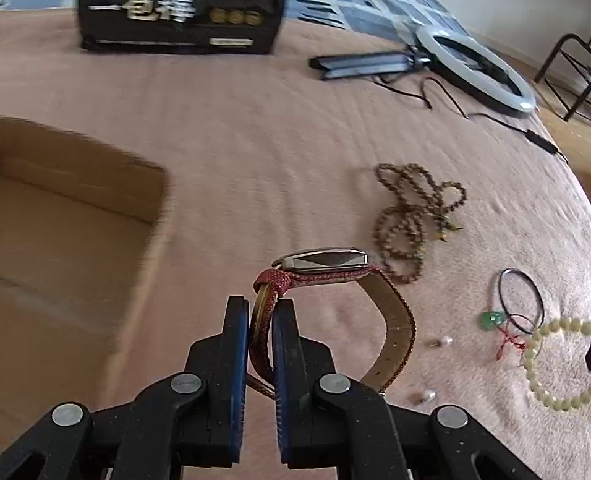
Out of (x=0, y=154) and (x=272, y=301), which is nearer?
(x=272, y=301)

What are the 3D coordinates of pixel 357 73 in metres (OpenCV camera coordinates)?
(0.081, -0.206, 0.441)

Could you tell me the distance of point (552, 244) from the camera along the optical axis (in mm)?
381

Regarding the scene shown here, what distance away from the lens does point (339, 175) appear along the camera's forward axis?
1.113 feet

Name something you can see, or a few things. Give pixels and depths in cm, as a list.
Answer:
- silver rectangular case [327,263]: 12.8 cm
- bed [256,132]: 34.2 cm
- open brown cardboard box [9,243]: 21.0 cm

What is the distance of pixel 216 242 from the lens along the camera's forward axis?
0.880ft

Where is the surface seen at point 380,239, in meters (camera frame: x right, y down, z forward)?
(0.070, 0.000, 0.309)

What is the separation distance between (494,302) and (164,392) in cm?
31.5

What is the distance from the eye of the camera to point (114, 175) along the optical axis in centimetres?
22.2

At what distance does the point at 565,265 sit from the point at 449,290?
20.3 cm

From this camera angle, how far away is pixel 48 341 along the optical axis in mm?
191

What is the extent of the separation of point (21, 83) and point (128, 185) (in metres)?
0.227

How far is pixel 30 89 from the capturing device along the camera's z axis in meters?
0.295

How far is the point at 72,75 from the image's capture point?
0.320 meters

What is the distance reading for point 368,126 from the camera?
0.396 metres

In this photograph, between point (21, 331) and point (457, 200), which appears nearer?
point (21, 331)

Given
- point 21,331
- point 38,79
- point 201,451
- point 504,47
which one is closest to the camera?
point 201,451

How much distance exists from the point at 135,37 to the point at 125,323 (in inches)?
13.05
